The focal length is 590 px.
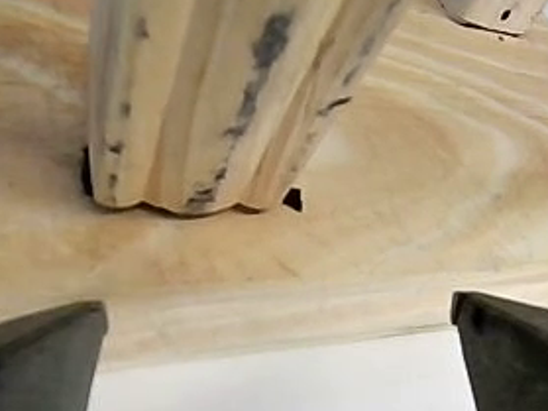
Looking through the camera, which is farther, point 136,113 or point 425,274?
point 425,274

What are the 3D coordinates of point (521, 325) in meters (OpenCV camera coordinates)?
(0.034, 0.016, 0.079)

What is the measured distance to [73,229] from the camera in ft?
0.391

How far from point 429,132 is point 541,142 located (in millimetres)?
50

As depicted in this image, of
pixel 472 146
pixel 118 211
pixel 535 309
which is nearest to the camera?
pixel 535 309

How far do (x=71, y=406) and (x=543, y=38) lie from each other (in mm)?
259

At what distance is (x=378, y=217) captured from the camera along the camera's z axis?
0.155 meters

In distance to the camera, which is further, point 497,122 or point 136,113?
point 497,122

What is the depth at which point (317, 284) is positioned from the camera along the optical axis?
13.5 centimetres

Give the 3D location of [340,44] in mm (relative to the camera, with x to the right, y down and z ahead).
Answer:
(11, -27, 102)

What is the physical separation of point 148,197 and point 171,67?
3.5cm

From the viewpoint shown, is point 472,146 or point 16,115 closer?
point 16,115

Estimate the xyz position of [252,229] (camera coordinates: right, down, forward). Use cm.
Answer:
(-0.5, 0.6, 13.9)

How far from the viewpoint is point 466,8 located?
253 mm

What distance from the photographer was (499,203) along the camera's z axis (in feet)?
0.575

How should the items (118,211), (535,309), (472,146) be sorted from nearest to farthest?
(535,309)
(118,211)
(472,146)

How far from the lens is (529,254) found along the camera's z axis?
165 millimetres

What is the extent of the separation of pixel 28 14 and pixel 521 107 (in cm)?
16.6

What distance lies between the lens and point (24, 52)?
0.477ft

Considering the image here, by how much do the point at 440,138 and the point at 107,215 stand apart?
0.358 ft

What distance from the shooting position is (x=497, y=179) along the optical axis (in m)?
0.182

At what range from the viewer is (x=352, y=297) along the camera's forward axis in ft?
0.463
